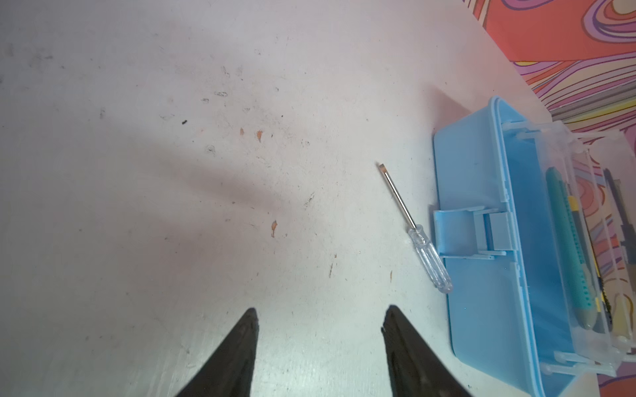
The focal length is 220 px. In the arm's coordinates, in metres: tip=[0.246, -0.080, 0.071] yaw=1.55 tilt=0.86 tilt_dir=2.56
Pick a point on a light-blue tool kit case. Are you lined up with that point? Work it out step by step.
Light-blue tool kit case: pixel (517, 335)
Spot straight below the gripper: (266, 297)
Error right in the picture ≈ 0.185 m
Error up in the picture ≈ -0.035 m
Picture right, in the arm's axes = (cos(yaw), sin(yaw)) = (cos(1.55), sin(1.55)) = (0.021, 1.000)
Picture up, in the arm's axes = (-sin(yaw), cos(yaw)) = (-1.000, 0.021)
Move = error right × picture right + error up × picture up = 0.185 × (0.021, 1.000) + (-0.035) × (-1.000, 0.021) = (0.039, 0.184) m
Goal = tip + move = (0.246, -0.080) + (0.039, 0.184) = (0.285, 0.104) m
Length of the move = √(0.039² + 0.184²) = 0.188 m
Lined up (within 0.02 m)? 0.188 ≥ 0.02, so no
